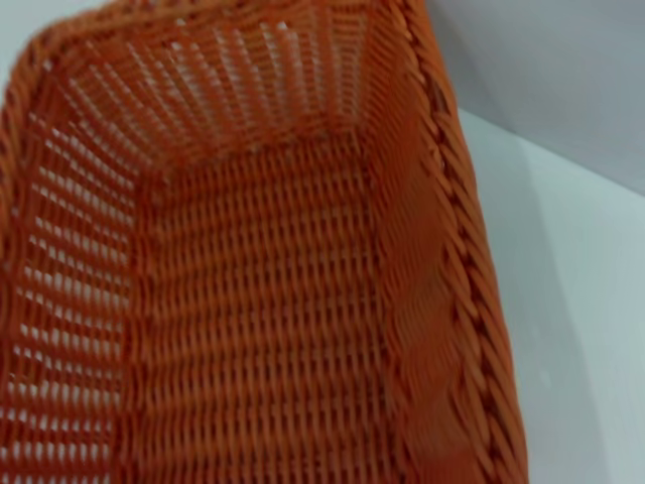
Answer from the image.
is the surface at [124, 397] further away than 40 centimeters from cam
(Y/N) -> N
